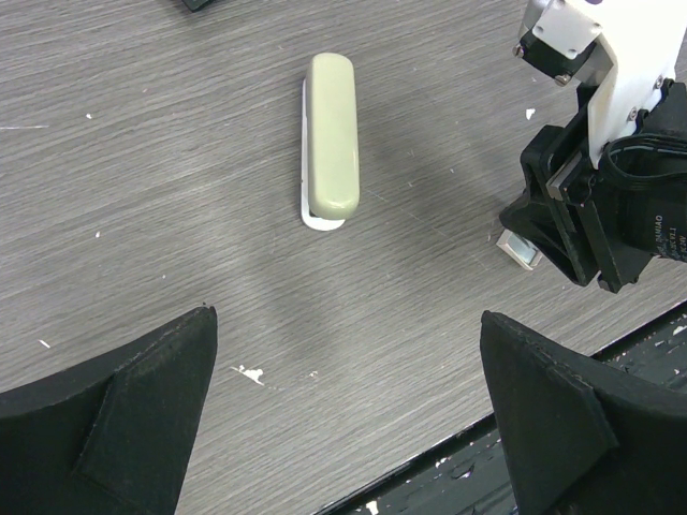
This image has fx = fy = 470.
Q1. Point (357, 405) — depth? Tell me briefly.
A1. 12.2 inches from the camera.

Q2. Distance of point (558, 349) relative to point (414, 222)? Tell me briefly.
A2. The distance is about 9.0 inches.

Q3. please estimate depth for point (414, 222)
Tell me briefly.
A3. That's 12.8 inches.

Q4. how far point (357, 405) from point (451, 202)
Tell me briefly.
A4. ~6.2 inches

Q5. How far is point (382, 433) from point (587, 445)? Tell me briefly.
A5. Just about 9.8 inches.

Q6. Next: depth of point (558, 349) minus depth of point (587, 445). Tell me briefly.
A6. Around 0.9 inches deeper.

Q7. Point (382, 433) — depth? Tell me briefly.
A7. It's about 12.3 inches away.

